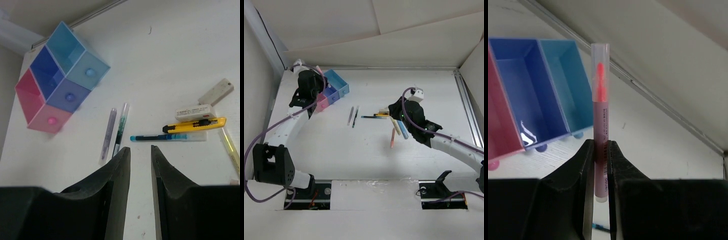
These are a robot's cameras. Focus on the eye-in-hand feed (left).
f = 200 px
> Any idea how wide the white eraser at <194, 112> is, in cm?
Around 2.1cm.
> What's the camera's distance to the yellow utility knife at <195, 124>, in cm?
Around 31.7cm.
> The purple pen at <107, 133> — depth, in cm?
Around 41.7cm.
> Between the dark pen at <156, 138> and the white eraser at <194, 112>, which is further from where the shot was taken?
The dark pen.
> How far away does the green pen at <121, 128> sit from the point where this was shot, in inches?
Around 15.8in.
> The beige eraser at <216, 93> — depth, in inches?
Around 12.2in.
